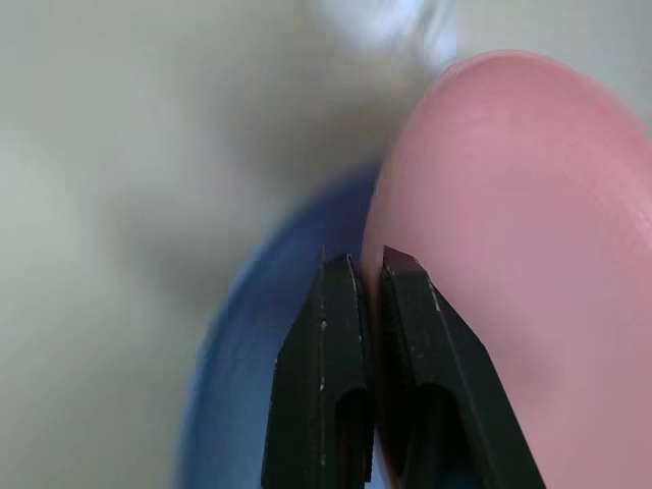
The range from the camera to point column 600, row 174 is 0.174 m.
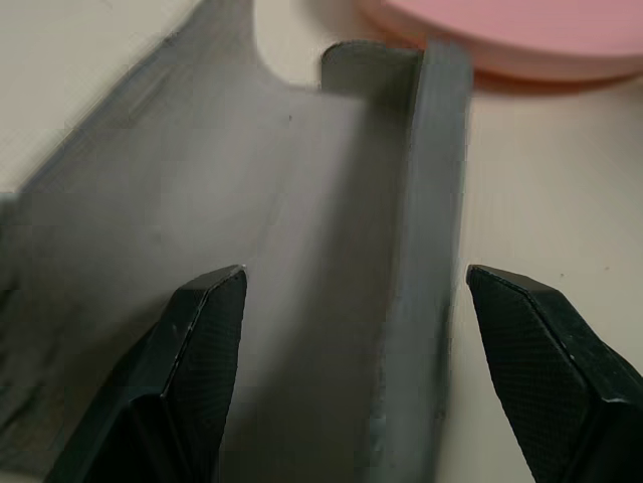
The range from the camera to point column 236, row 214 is 0.124 m.
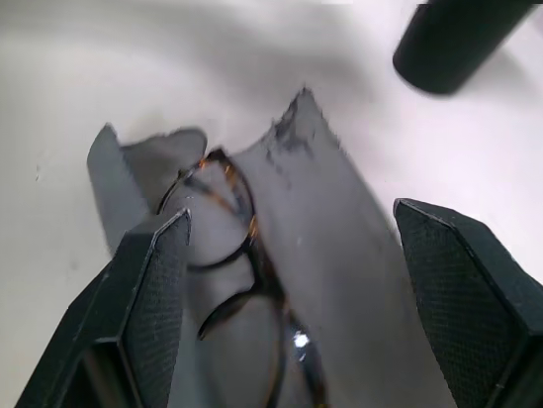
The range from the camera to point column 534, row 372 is 0.060 m.
